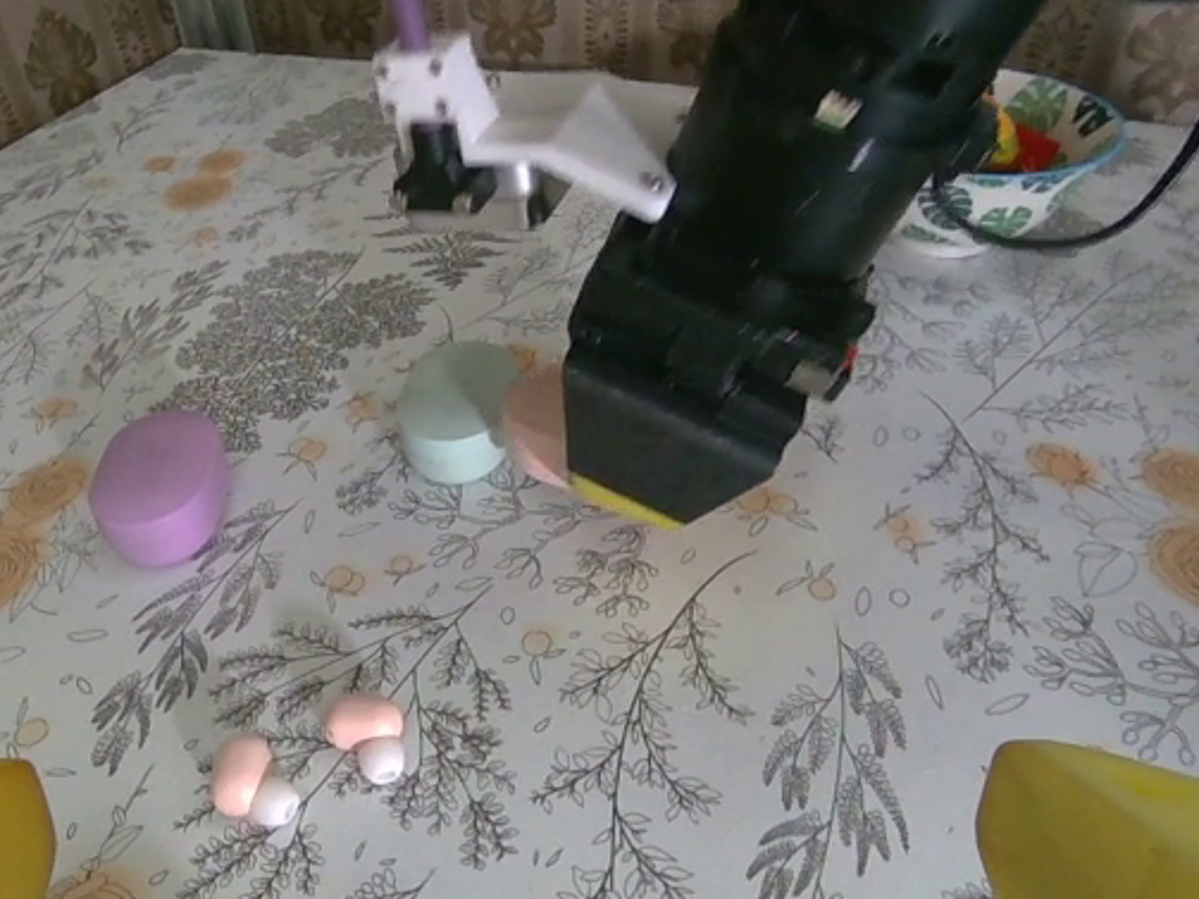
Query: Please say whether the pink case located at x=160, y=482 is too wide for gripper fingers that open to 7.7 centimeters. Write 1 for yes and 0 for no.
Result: 0
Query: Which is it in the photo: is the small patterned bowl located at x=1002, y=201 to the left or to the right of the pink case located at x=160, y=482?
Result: right
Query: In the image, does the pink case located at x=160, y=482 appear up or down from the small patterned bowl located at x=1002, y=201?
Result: down
